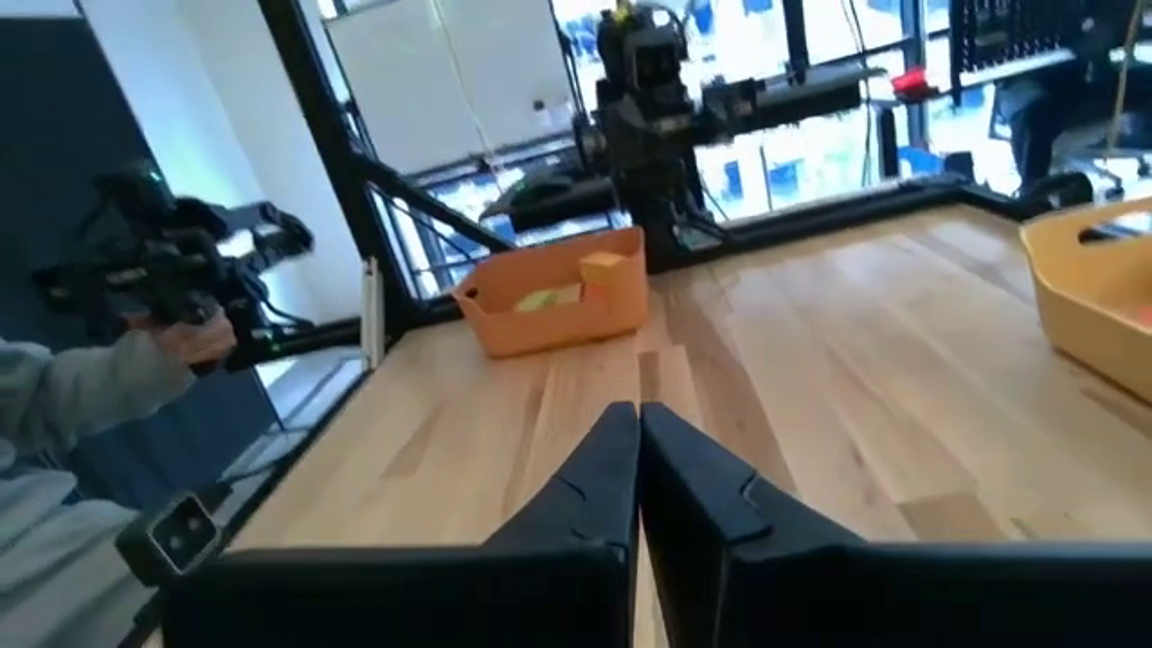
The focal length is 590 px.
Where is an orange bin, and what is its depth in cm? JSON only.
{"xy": [526, 270], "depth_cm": 70.8}
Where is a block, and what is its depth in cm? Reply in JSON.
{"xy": [598, 263], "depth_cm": 63.2}
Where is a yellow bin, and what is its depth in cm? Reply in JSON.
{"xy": [1089, 276], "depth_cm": 39.6}
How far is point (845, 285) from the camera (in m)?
0.580
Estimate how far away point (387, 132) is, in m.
3.172
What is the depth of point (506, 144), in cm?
317.3
